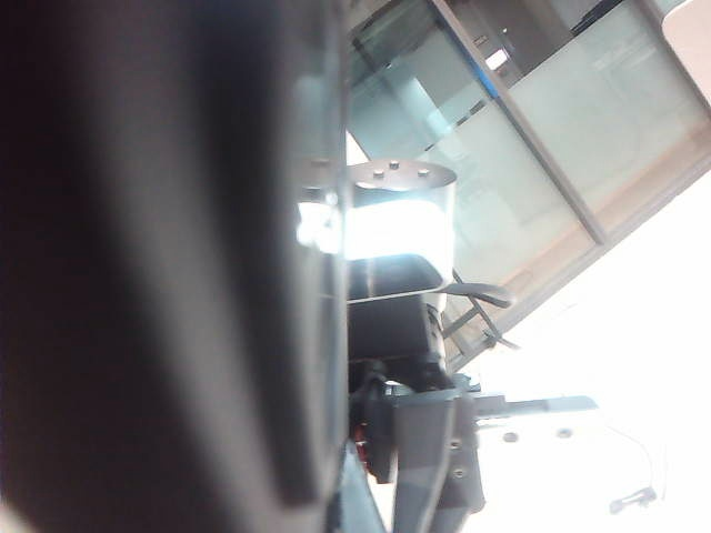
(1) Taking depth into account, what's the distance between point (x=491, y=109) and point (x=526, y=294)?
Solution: About 1.09 m.
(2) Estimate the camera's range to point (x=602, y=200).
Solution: About 2.92 m.
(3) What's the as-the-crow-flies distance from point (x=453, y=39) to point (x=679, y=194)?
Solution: About 1.53 m.
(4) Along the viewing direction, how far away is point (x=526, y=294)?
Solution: About 2.96 m.
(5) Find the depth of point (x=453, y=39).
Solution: About 2.88 m.
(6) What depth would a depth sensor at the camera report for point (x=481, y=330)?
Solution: About 2.84 m.
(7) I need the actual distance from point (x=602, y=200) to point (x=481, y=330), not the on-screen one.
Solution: About 1.03 m.
